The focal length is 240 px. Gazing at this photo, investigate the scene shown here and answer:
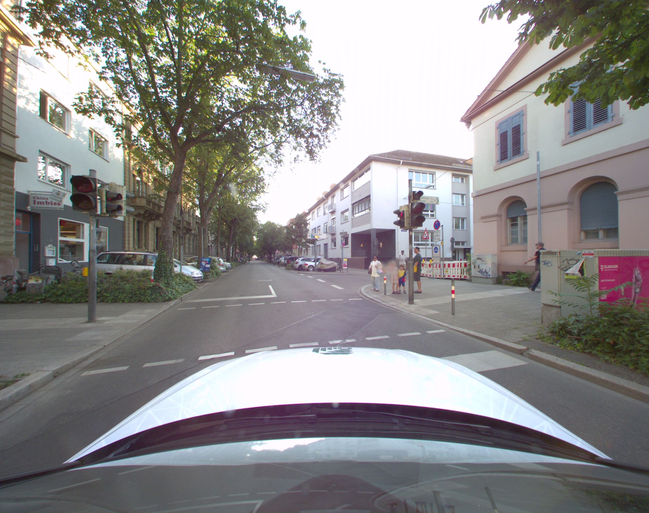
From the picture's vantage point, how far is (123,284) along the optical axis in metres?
7.92

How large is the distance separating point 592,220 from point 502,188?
11.3 ft

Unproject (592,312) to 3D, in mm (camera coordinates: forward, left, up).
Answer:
(3935, -4276, -924)

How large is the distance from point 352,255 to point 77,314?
78.7 feet

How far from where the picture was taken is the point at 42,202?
1044cm

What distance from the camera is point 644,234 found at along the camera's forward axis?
23.5ft

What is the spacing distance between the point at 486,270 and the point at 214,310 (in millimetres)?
11670

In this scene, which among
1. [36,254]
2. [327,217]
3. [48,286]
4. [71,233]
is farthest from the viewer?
[327,217]

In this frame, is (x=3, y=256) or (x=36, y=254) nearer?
(x=3, y=256)

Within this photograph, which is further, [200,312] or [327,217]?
[327,217]

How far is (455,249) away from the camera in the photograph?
26618mm

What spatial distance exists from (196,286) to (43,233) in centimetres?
719

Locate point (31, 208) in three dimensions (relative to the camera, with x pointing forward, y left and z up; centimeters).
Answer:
(1035, 1268, 197)

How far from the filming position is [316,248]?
4504 centimetres

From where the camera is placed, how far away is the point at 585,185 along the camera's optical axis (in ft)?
28.4

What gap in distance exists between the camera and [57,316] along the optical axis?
5.83m

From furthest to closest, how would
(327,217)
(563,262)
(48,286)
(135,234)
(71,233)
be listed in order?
1. (327,217)
2. (135,234)
3. (71,233)
4. (48,286)
5. (563,262)

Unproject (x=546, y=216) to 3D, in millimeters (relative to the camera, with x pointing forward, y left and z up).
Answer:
(9563, -8552, 1493)

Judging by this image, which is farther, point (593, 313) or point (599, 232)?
point (599, 232)

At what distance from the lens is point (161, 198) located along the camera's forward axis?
9.00 metres

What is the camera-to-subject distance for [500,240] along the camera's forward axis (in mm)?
11513

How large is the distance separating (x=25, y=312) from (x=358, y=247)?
25184mm

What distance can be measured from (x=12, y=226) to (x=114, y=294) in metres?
6.06
